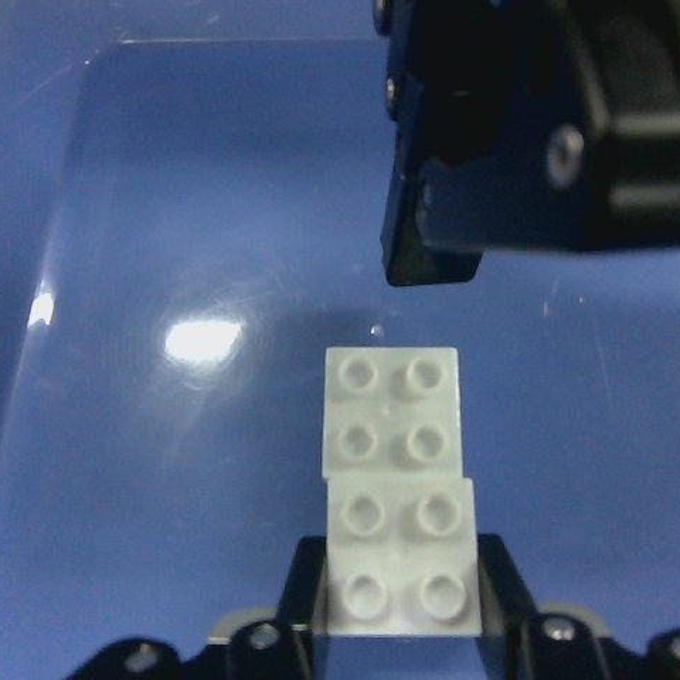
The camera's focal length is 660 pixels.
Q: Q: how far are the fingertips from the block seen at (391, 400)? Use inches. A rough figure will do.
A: 2 inches
